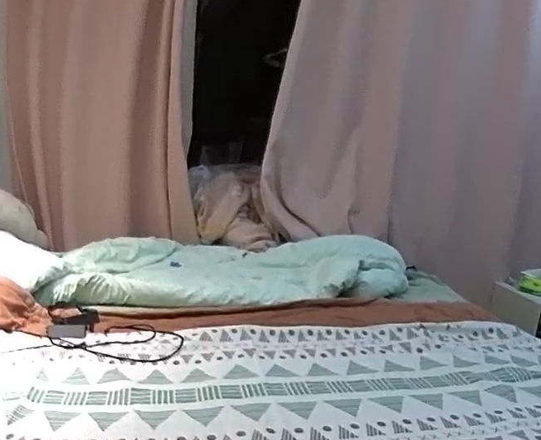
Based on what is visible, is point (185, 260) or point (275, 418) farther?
point (185, 260)

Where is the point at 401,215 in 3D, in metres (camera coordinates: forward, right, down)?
(2.003, 0.515, -0.026)

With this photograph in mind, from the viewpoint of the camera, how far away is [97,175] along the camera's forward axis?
188.1 centimetres

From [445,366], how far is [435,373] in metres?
0.046

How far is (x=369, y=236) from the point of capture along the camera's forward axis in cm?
196.1

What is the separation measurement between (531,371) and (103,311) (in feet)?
3.392

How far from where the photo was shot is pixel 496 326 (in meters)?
1.276

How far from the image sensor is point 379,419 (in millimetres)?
740

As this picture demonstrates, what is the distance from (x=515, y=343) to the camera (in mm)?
1149

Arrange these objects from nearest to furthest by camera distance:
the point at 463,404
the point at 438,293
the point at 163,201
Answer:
the point at 463,404, the point at 438,293, the point at 163,201

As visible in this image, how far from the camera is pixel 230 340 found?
107.5 centimetres

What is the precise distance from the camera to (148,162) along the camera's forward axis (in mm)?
1906

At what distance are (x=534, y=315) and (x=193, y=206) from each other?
53.49 inches

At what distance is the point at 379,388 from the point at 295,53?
4.424 feet

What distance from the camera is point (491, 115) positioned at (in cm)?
199.1

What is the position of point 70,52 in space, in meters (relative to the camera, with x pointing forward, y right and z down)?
(1.809, -0.786, -0.682)

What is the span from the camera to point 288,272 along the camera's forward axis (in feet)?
5.258

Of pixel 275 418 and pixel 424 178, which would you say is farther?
pixel 424 178

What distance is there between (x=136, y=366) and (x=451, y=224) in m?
1.487

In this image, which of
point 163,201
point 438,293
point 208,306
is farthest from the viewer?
point 163,201

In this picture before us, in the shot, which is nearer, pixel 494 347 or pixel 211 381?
pixel 211 381

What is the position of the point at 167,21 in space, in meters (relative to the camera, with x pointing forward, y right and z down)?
(1.823, -0.416, -0.767)

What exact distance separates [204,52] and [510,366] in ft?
5.915
